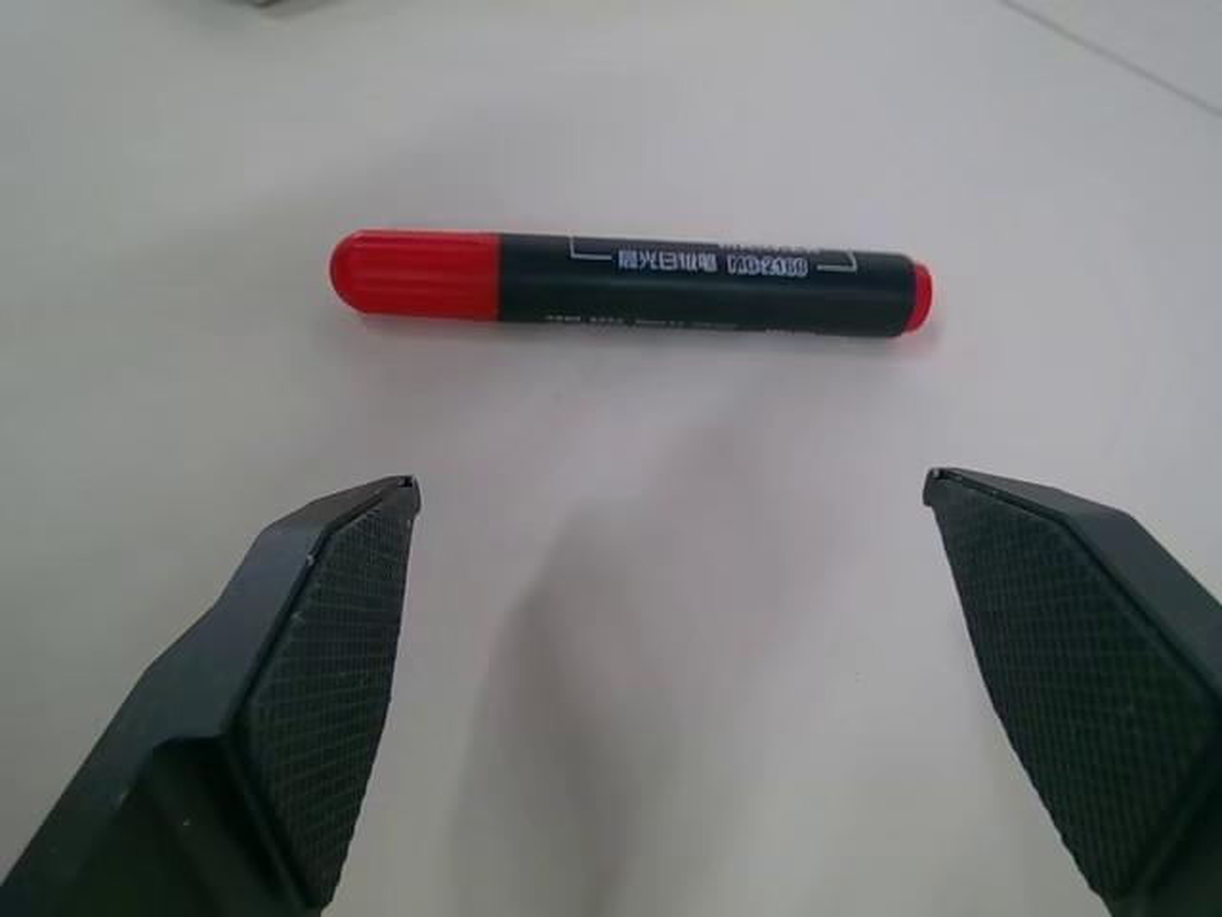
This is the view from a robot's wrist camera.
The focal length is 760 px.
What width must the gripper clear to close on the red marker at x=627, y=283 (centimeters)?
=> 1.6 centimeters.
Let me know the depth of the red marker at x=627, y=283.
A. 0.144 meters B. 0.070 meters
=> A
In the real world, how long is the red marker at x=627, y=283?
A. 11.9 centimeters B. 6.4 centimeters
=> A
